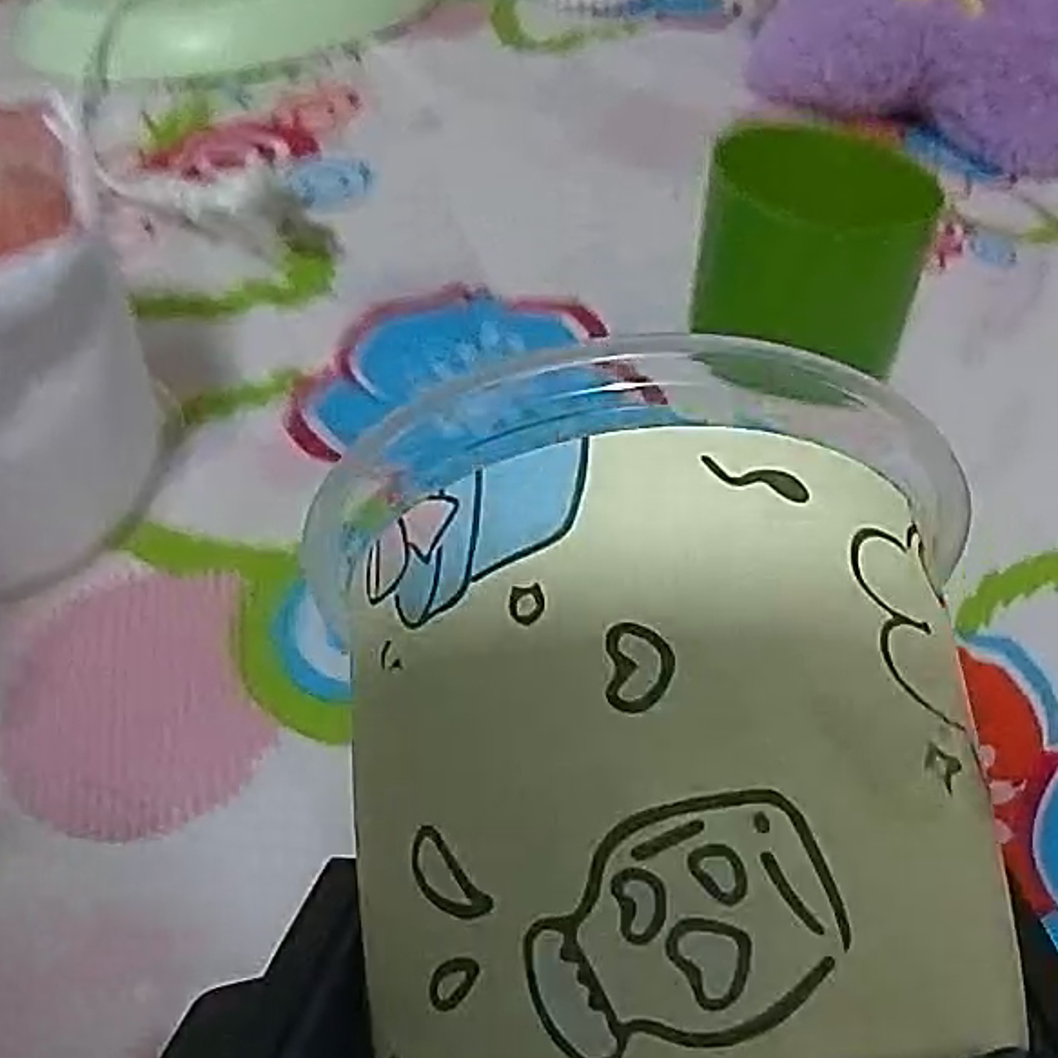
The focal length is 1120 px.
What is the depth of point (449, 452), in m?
0.102
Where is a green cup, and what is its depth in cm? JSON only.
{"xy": [801, 273], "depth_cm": 22.3}
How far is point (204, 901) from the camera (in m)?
0.154
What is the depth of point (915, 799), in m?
0.084
